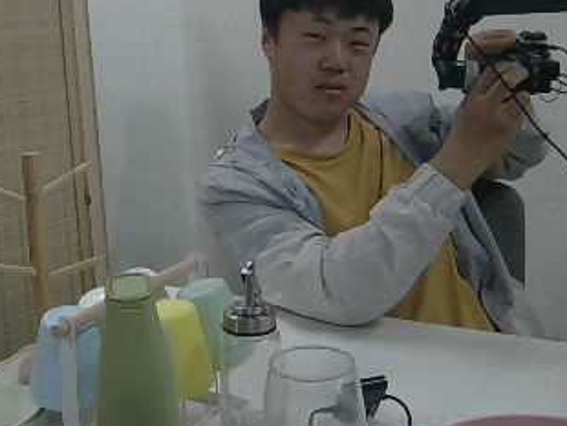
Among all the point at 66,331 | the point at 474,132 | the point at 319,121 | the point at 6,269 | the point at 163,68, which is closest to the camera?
the point at 66,331

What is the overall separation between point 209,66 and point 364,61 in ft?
4.728

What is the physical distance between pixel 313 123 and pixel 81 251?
2.977 ft

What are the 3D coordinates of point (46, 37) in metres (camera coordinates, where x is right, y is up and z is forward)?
(-0.537, 0.398, 1.869)

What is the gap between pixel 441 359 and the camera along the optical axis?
3.675ft

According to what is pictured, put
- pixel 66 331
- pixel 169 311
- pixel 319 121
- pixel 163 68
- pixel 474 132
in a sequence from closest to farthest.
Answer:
1. pixel 66 331
2. pixel 169 311
3. pixel 474 132
4. pixel 319 121
5. pixel 163 68

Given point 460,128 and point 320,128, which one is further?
point 320,128

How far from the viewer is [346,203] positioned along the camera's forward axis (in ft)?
4.377

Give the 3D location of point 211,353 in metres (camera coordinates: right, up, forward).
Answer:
(-0.074, -0.143, 0.882)

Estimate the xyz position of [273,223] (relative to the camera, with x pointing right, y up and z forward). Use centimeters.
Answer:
(-1.6, -1.6, 128.1)

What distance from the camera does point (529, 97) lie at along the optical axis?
46.76 inches

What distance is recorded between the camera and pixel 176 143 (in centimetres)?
277.2

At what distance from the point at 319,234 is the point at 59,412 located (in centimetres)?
50.0

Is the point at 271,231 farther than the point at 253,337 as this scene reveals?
Yes

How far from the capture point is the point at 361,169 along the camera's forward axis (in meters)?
1.359

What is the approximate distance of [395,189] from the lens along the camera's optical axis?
125.4 centimetres

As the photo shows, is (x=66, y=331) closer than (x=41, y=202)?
Yes

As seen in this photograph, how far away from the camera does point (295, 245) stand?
125.6 cm

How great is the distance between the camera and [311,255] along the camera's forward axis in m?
1.234

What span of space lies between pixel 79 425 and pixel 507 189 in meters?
0.985

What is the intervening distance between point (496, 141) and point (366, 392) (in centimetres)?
46.3

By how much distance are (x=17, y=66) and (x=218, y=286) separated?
3.669ft

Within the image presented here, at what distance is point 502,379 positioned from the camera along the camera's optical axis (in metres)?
1.062
